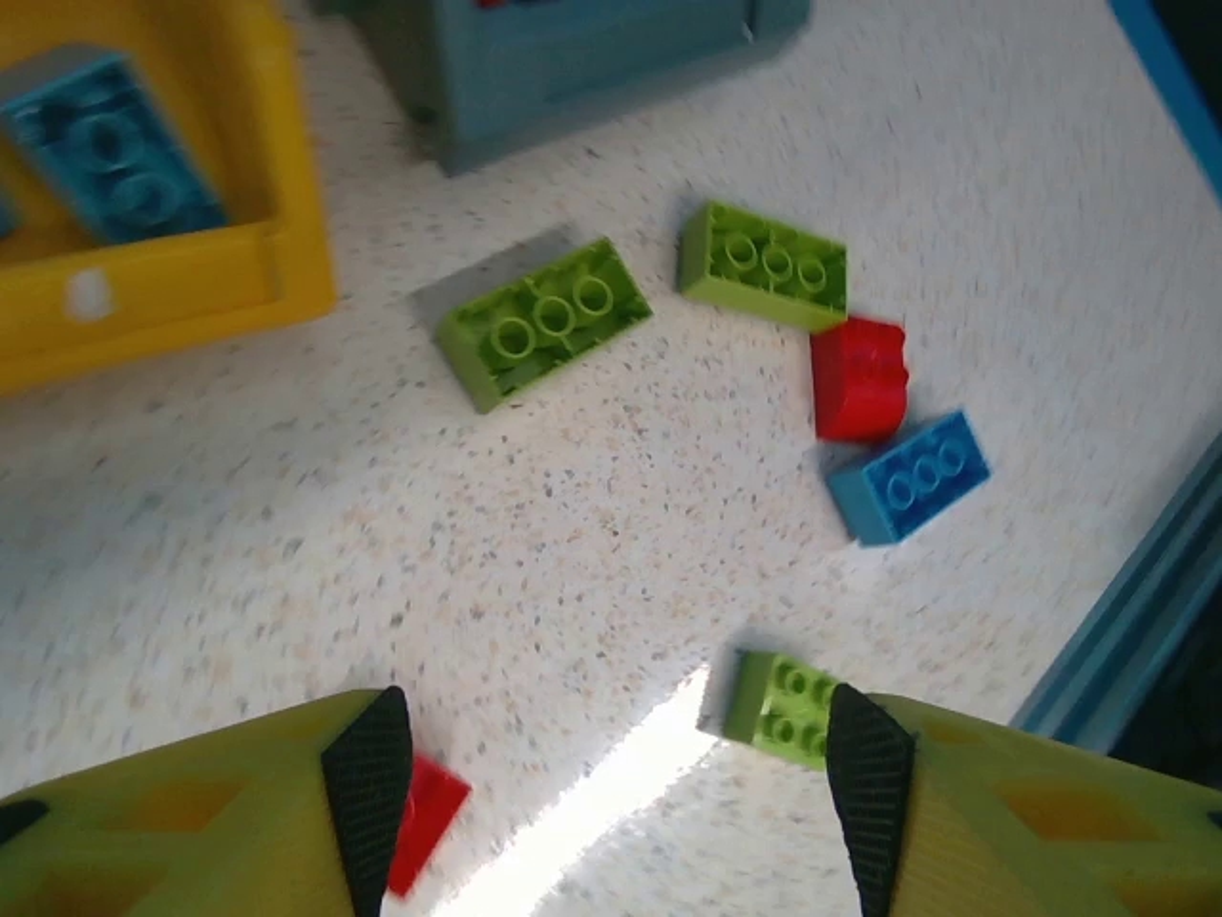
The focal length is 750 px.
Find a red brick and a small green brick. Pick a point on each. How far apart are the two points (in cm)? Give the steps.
Red brick: at (858, 377), depth ≈ 28.6 cm
Small green brick: at (787, 702), depth ≈ 24.9 cm
Difference across the image ≈ 11.8 cm
Depth difference = 28.6 - 24.9 = 3.7 cm
Total distance = √(difference across the image² + depth difference²) = √(11.8² + 3.7²) = 12.4 cm
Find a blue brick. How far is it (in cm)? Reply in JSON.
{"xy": [911, 474], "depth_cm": 28.7}
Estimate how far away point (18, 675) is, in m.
0.182
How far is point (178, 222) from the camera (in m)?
0.201
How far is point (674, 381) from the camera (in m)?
0.276
